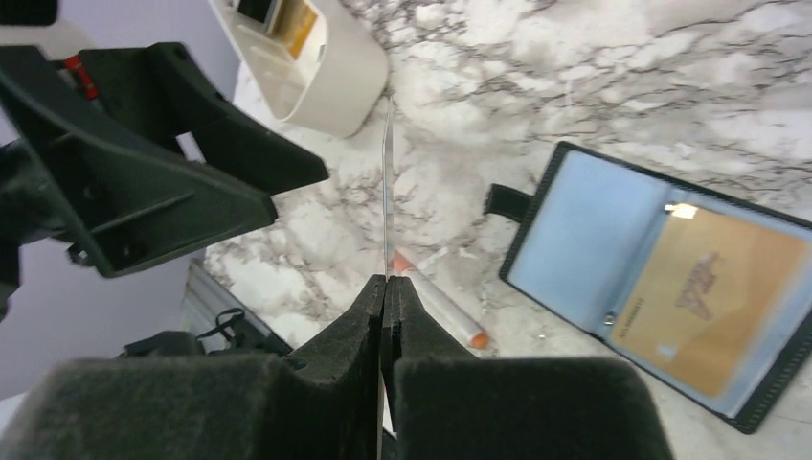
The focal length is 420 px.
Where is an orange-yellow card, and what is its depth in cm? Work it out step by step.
Position in the image: (723, 264)
Endpoints: (666, 372), (745, 221)
Size in pixels = √((745 − 666)² + (372 − 221)²) = 170 px
Physical size ≈ 8.6 cm
Distance = focal length × physical size / size in pixels = 420 × 8.6 / 170 = 21.2 cm
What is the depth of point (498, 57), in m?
0.316
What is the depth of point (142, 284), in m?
0.660
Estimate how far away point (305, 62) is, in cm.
49.5
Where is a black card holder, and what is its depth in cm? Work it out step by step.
Position in the image: (596, 220)
Endpoints: (605, 343), (703, 187)
Size in pixels = √((703 − 605)² + (343 − 187)²) = 184 px
Physical size ≈ 10.0 cm
Distance = focal length × physical size / size in pixels = 420 × 10.0 / 184 = 22.8 cm
